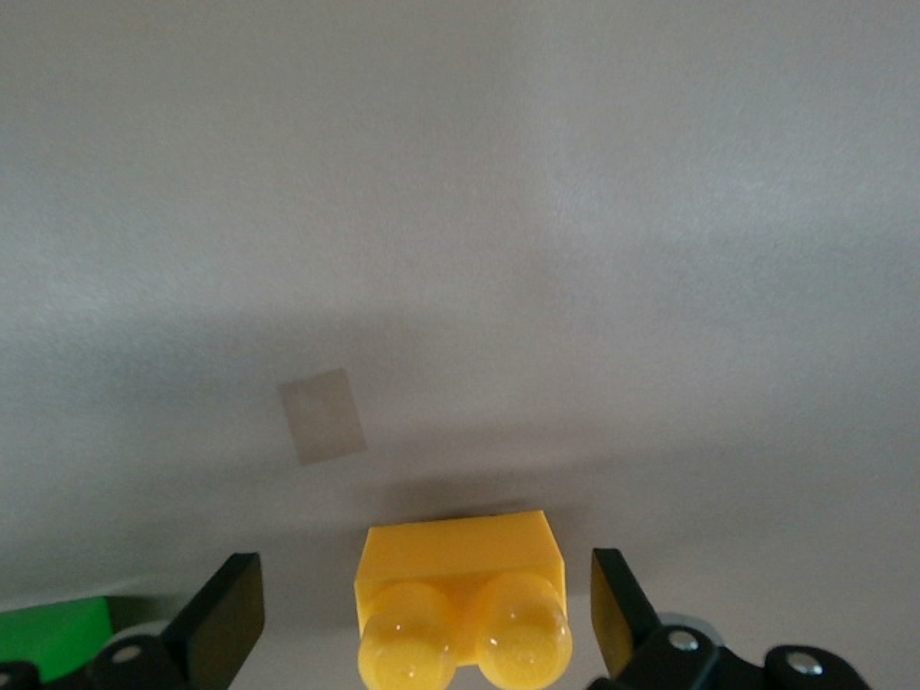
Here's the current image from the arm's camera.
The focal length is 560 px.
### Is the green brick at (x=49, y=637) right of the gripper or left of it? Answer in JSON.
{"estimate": "left"}

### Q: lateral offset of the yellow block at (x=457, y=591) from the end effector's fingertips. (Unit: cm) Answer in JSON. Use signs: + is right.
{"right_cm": 0.8}

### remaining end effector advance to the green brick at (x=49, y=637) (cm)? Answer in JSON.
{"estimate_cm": 0.6}

